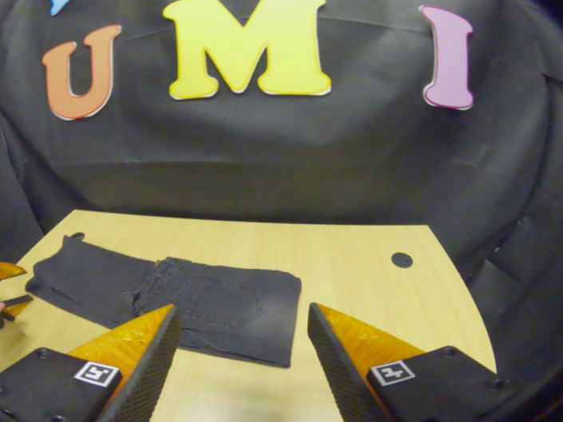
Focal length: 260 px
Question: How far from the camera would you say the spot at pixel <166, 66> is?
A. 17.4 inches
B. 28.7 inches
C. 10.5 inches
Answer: A

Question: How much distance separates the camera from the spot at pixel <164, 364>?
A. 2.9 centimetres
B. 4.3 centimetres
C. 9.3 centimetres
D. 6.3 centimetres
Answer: C

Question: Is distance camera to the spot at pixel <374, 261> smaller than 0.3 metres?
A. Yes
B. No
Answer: B

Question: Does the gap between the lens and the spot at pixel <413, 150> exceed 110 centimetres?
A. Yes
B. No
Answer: B

